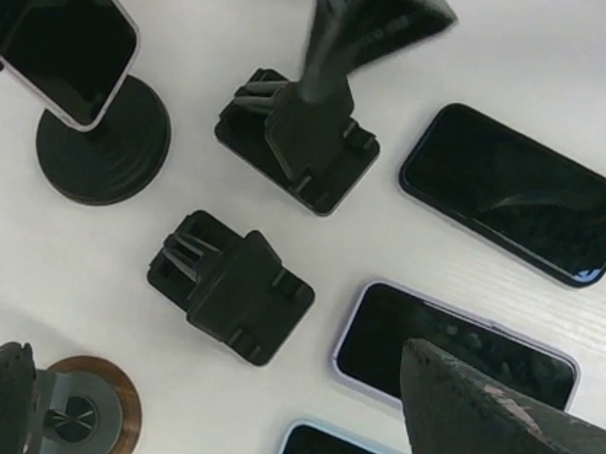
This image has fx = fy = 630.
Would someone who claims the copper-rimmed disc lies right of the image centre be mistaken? yes
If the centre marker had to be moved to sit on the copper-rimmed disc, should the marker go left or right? left
